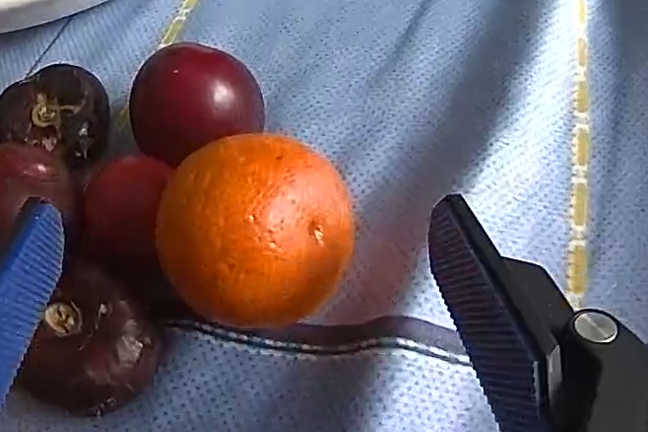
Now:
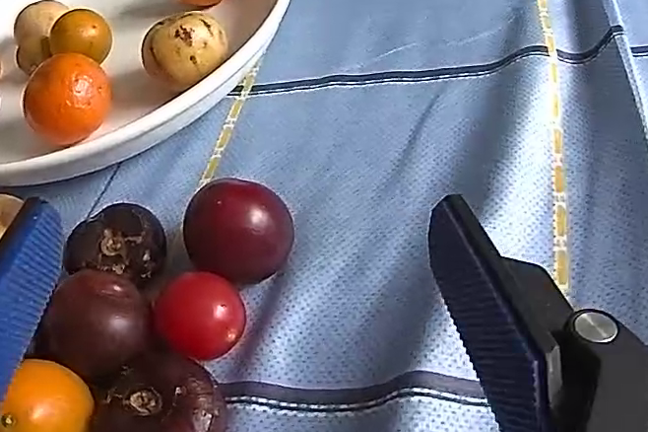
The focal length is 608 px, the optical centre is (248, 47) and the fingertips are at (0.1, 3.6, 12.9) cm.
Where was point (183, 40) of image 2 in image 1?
out of view
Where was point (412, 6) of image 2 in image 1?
out of view
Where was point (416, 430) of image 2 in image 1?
[395, 393]
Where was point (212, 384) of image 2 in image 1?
[145, 303]
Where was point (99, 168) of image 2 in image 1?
[44, 22]
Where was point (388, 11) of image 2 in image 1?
out of view
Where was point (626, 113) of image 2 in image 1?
out of view
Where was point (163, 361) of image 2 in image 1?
[90, 268]
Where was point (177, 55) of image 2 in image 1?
out of view
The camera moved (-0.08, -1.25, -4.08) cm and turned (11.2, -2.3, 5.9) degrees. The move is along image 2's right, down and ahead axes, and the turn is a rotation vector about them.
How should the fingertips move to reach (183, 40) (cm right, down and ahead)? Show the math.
In image 1: out of view, so can't triangulate
Depth by eye ≈ 28.5 cm
Right of the camera = (x − centre x) × depth ÷ focal length = (183 − 248) × 28.5 ÷ 608 = -3.0 cm
Down from the camera = (y − centre y) × depth ÷ focal length = (40 − 47) × 28.5 ÷ 608 = -0.3 cm
Offset = (right, down, depth) − fingertips = (-3.0, -0.3, 28.5) − (0.1, 3.6, 12.9) = (-3.1, -3.9, 15.6) cm
Would closing now pinch that exact spot? no
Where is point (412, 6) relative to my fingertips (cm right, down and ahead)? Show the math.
In image 1: out of view, so can't triangulate
Depth by eye ≈ 33.6 cm
Right of the camera ≈ 9.3 cm
Down from the camera ≈ -2.3 cm
Offset = (right, down, depth) − fingertips = (9.3, -2.3, 33.6) − (0.1, 3.6, 12.9) = (9.2, -5.9, 20.7) cm
Would closing now pinch that exact spot? no
